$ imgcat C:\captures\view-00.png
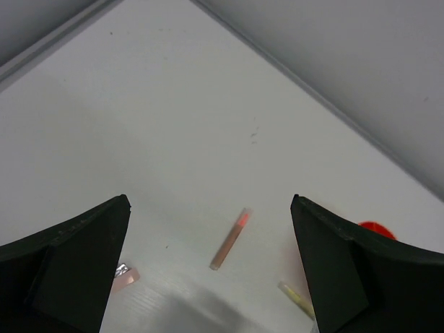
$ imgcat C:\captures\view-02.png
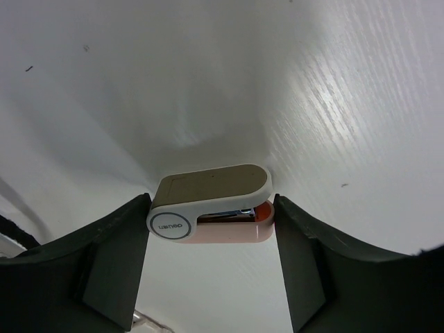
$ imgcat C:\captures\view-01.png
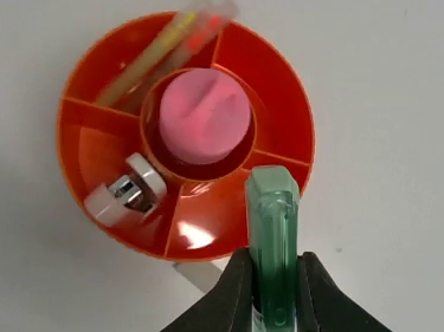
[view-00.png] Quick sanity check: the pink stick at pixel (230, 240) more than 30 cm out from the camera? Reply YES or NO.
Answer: YES
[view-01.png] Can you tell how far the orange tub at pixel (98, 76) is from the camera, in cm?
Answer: 28.9
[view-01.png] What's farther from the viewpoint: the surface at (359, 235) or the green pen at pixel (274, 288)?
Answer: surface at (359, 235)
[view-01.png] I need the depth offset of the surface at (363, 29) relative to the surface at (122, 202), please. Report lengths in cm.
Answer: 14.6
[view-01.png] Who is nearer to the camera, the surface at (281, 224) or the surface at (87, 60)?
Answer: surface at (281, 224)
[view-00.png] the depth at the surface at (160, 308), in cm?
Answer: 36.3
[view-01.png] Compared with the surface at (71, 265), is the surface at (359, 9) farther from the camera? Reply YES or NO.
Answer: YES
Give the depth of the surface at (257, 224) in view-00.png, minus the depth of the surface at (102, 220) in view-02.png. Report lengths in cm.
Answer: 37.4
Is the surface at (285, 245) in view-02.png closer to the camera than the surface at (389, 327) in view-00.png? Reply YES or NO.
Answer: NO
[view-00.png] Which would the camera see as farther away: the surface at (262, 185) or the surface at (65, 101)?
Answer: surface at (262, 185)
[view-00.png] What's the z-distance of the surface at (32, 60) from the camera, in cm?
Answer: 42.2
